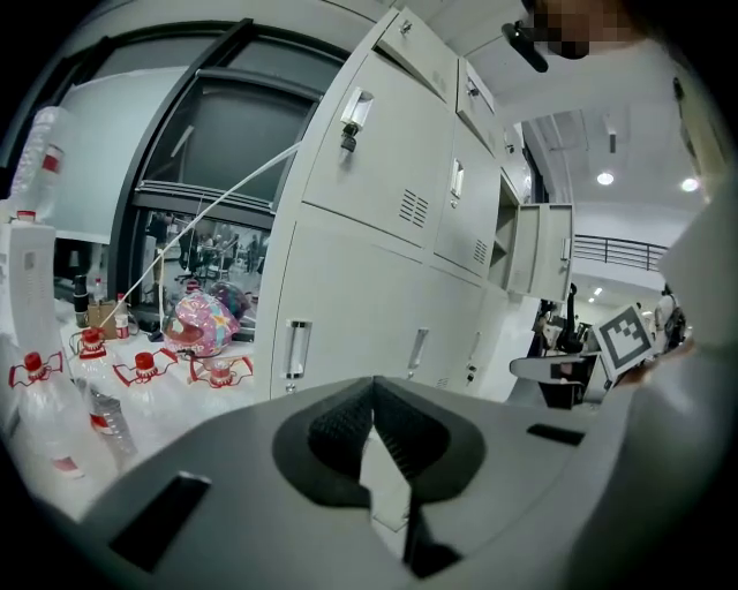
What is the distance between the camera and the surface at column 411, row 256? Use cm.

35cm

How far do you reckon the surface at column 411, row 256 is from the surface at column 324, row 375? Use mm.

288mm

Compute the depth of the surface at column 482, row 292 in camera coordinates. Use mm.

522mm

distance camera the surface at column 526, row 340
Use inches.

25in

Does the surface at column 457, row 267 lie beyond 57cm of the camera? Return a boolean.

false

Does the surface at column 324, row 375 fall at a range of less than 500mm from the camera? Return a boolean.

true

